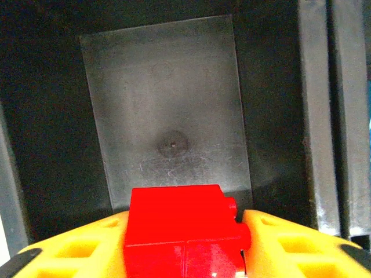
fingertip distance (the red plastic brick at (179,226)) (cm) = 1.7
